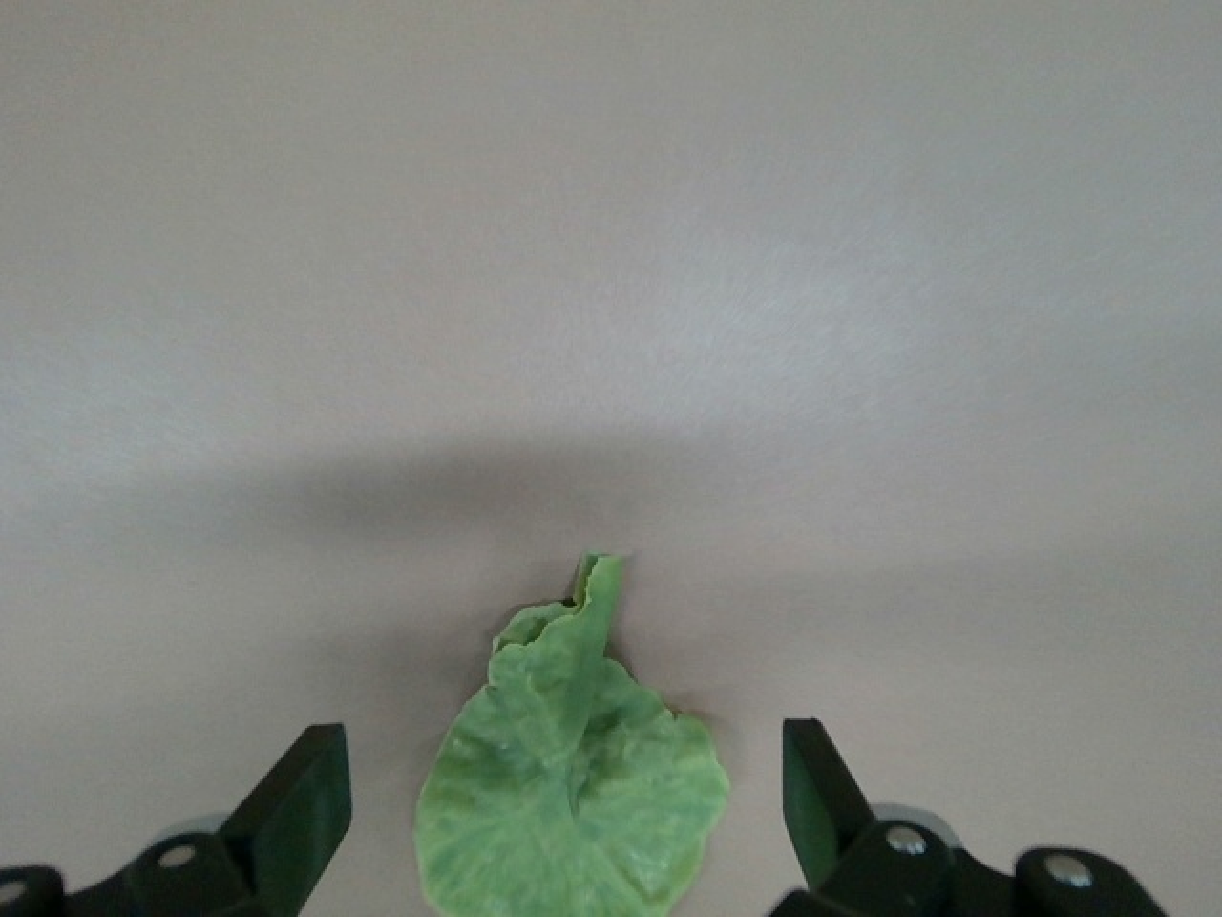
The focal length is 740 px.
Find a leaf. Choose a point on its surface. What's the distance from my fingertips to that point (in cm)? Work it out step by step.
Where the fingertips would meet: at (566, 730), depth ≈ 16.4 cm
Leaf: at (575, 797), depth ≈ 26.8 cm
Forward = object depth - fingertip depth = 26.8 - 16.4 = 10.4 cm
Right of the fingertips ≈ -0.4 cm
Down from the fingertips ≈ 6.2 cm
Distance = √(forward² + right² + down²) = √(10.4² + (-0.4)² + 6.2²) = 12.1 cm
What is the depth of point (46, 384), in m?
0.259
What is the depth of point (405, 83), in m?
0.249
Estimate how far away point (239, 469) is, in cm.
26.0
